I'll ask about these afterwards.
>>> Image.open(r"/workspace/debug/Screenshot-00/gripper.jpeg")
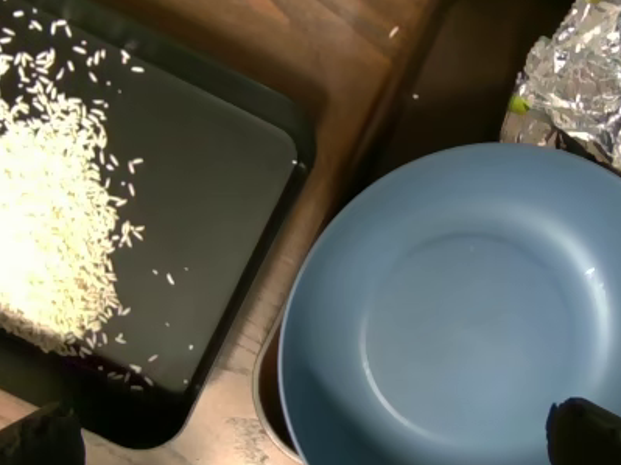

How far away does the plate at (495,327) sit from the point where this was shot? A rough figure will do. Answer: About 28 cm.
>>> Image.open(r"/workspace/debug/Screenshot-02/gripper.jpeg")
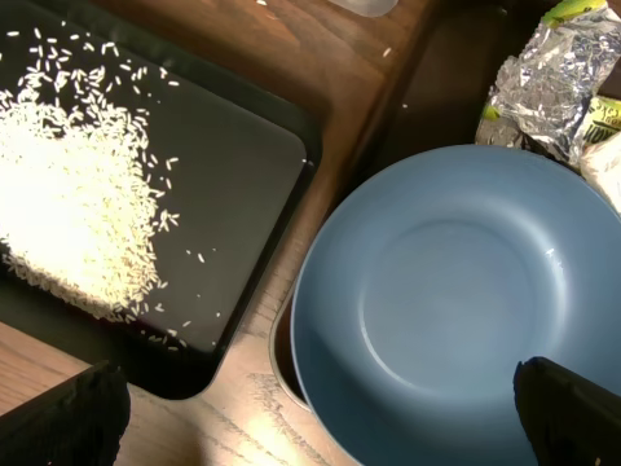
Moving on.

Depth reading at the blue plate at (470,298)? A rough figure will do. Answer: Roughly 28 cm.
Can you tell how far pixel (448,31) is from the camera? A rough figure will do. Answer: About 27 cm from the camera.
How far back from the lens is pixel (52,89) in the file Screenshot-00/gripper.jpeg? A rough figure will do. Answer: 27 cm from the camera.
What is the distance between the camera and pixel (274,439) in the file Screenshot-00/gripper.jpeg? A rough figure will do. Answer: I'd say 28 cm.
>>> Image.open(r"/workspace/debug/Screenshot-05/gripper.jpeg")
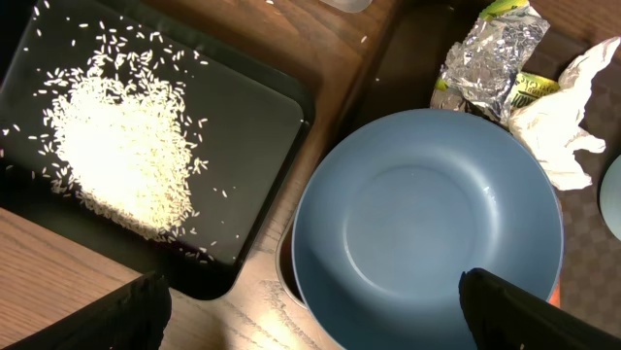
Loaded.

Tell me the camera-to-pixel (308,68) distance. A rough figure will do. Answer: About 27 cm from the camera.
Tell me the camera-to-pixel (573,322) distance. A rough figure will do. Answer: It's 6 cm away.
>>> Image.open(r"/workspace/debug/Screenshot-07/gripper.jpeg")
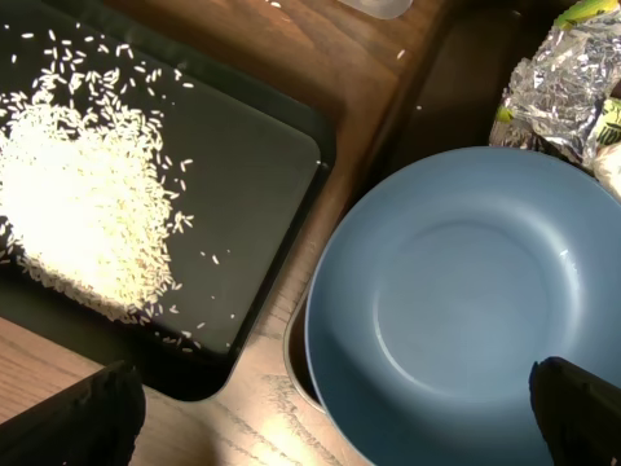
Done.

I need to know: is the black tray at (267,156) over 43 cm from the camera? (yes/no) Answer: No.
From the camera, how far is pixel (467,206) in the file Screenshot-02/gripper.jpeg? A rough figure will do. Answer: Somewhere near 26 cm.
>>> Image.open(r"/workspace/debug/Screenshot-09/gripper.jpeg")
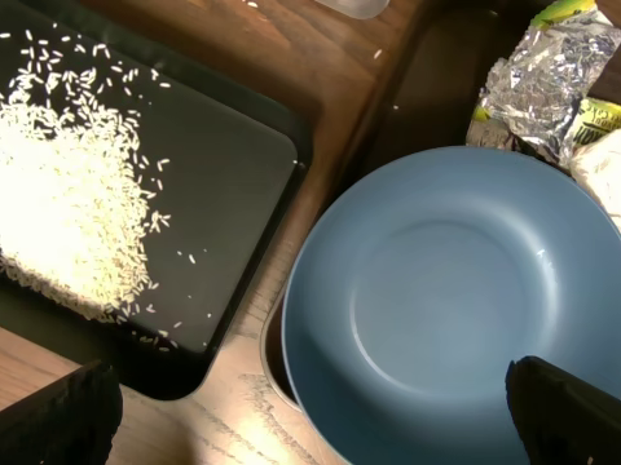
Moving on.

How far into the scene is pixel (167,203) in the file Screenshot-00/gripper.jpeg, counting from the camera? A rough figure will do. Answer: Roughly 28 cm from the viewpoint.
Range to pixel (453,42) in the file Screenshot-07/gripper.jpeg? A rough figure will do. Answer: I'd say 26 cm.
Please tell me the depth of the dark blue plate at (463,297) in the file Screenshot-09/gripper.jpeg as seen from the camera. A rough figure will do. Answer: Depth: 28 cm.
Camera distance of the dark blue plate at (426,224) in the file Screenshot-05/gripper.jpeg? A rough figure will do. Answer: Looks like 28 cm.
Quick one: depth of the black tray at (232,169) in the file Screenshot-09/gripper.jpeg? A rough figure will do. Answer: Looks like 27 cm.
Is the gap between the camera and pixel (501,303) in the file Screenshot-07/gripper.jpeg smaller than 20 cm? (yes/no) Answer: No.
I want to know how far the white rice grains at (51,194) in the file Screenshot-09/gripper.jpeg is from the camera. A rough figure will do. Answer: Looks like 27 cm.
